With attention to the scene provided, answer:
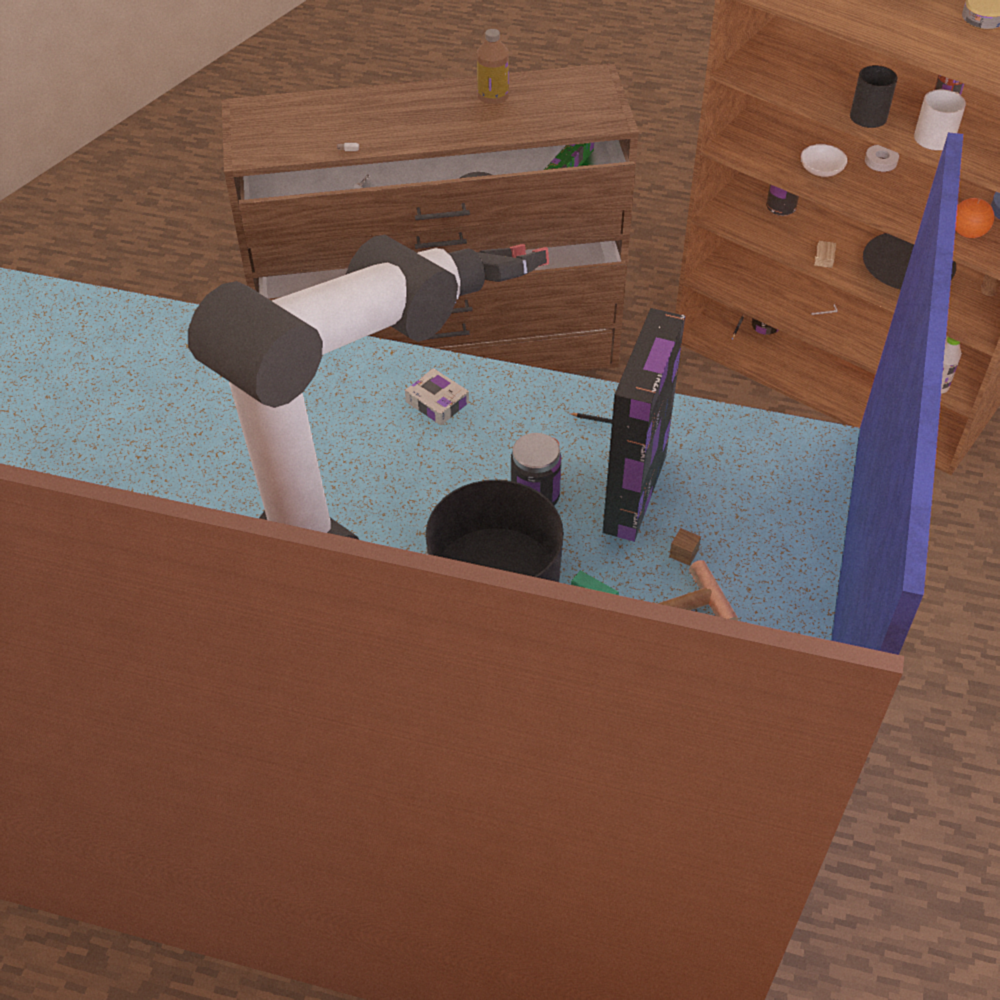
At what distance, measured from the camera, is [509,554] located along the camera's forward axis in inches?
81.03

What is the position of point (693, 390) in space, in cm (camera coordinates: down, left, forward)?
(-27.9, -49.3, 343.5)

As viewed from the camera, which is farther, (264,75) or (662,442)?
(264,75)

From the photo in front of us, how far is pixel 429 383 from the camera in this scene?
7.392ft

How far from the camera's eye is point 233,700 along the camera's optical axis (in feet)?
5.547

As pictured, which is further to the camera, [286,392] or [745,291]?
[745,291]

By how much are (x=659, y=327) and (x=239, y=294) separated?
0.654 metres

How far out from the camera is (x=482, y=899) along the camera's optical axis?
1.965 m

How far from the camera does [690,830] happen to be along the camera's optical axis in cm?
163.2

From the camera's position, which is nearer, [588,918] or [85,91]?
[588,918]

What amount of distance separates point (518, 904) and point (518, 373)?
880mm

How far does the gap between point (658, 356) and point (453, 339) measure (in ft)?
4.815

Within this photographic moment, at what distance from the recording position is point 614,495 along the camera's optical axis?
2009 millimetres

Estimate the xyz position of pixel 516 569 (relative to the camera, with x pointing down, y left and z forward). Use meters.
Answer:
(0.105, -0.025, 2.040)

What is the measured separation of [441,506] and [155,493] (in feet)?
1.602

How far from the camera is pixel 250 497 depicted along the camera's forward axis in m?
2.138

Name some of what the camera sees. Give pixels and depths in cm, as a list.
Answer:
- box (437, 396): 223.4 cm
- jar (538, 464): 203.1 cm

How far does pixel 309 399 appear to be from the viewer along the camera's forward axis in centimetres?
227.3
